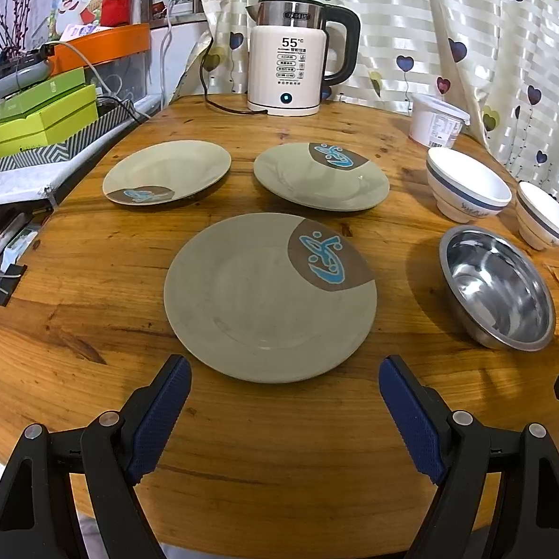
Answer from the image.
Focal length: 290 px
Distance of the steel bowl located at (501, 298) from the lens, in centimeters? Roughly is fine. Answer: 21 centimeters.
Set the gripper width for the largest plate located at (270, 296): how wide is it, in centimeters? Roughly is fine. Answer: 15 centimeters.
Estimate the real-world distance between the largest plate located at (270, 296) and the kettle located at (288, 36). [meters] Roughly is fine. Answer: 0.45 meters.
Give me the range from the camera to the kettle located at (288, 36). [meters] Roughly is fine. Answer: 0.36 meters.
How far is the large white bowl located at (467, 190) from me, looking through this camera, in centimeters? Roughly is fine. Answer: 23 centimeters.
